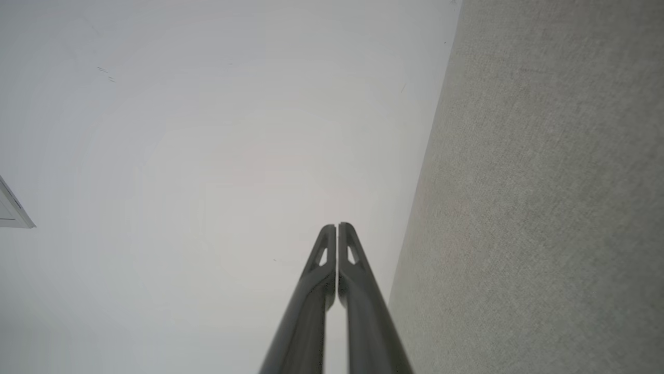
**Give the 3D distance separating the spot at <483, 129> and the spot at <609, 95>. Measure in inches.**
4.4 in

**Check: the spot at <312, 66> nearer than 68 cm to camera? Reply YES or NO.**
YES

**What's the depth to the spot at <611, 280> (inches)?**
4.8 in

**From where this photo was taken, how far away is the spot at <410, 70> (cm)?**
51.3 cm

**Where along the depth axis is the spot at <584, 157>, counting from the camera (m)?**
0.138 m

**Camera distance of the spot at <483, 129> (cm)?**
23.7 cm

